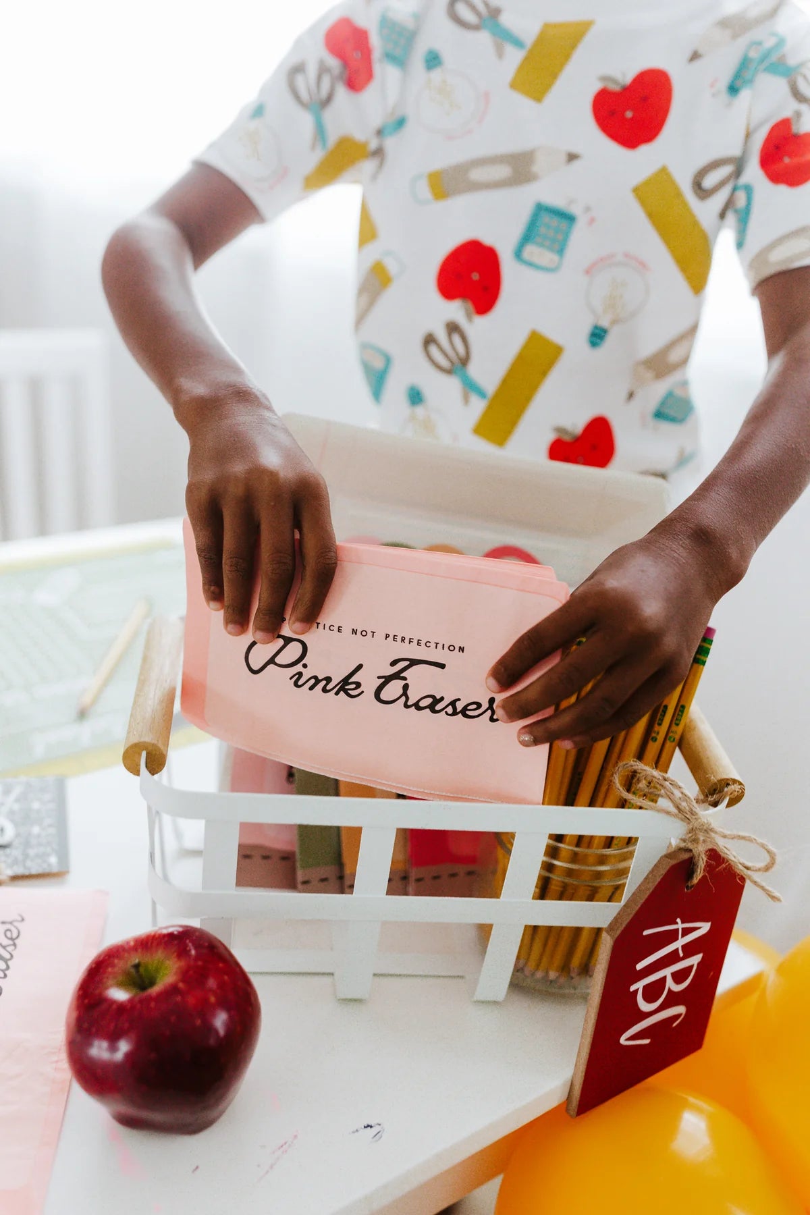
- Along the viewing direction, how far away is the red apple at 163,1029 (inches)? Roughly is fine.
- 20 inches
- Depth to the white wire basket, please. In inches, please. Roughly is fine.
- 23 inches
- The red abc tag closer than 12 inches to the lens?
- no
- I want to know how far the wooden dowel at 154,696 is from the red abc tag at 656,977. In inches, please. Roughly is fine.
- 10 inches
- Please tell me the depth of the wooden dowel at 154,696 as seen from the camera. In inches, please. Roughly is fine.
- 24 inches
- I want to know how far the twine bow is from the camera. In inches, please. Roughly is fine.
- 23 inches
